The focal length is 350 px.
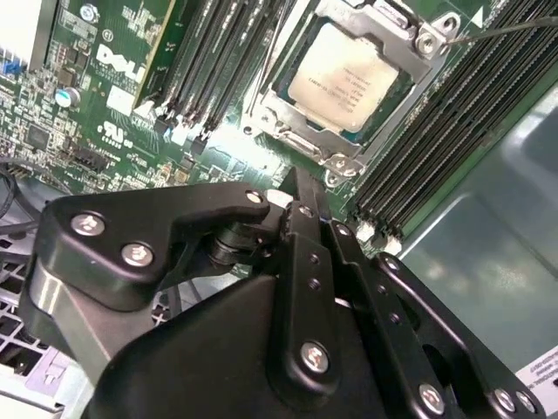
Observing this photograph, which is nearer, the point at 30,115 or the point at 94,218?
the point at 94,218

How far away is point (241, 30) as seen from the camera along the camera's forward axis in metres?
0.165

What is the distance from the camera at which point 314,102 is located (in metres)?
0.175

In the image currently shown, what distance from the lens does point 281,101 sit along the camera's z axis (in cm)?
17.7

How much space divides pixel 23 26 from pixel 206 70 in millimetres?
87

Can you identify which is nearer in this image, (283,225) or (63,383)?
(283,225)

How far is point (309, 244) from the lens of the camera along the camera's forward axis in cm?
10.2

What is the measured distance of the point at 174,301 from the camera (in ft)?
0.632

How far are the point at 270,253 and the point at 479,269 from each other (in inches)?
4.23

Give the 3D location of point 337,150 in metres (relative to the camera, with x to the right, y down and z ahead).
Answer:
(0.033, -0.031, 0.189)

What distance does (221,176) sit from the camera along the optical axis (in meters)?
0.206

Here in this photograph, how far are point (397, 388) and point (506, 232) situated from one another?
0.408ft

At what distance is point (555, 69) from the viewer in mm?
168

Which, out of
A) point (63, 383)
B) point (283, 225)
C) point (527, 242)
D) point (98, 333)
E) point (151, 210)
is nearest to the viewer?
point (98, 333)

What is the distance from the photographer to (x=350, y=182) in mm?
204

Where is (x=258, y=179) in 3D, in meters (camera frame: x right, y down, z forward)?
(-0.011, -0.016, 0.206)

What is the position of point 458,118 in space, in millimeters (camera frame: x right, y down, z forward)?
(96, -47, 181)

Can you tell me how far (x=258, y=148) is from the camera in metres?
0.196

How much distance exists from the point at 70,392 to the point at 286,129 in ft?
0.589

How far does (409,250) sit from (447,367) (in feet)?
0.409

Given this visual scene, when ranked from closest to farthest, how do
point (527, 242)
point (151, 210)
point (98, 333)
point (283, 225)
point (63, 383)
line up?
point (98, 333) < point (151, 210) < point (283, 225) < point (527, 242) < point (63, 383)

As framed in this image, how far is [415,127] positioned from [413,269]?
0.271ft

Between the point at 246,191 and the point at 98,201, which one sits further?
the point at 246,191
